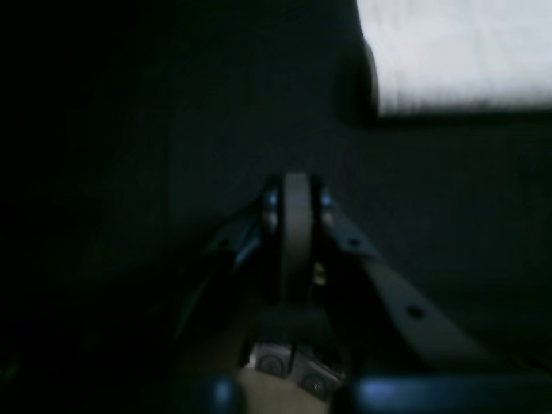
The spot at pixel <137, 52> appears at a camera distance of 0.19 m.
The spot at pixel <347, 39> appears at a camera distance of 0.16 m.
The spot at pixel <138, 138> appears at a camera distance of 0.18 m.
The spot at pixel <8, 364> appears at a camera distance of 0.18 m.
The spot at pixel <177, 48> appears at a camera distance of 0.19 m.
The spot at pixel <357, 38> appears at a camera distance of 0.16 m.
